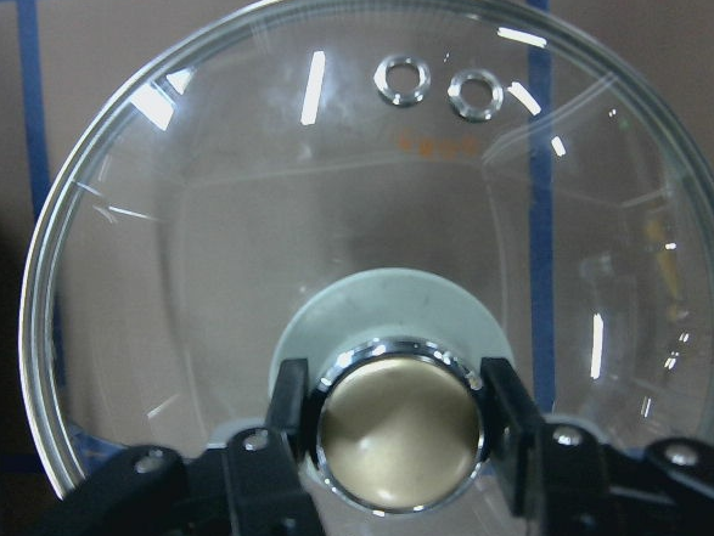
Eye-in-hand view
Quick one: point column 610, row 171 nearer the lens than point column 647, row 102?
no
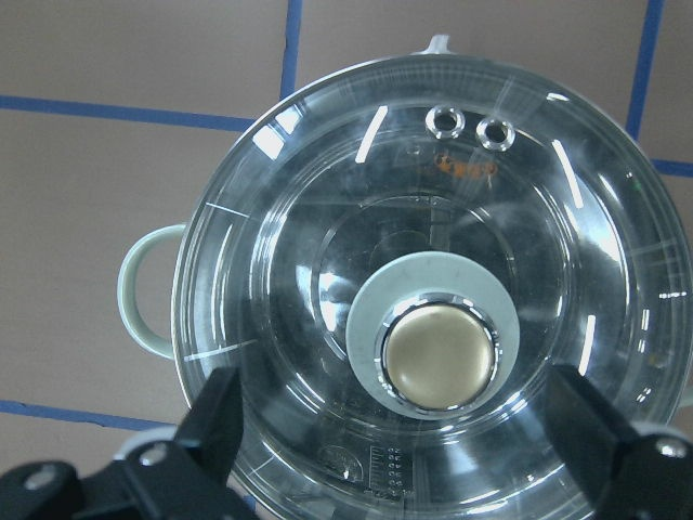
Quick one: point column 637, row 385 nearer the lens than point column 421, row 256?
no
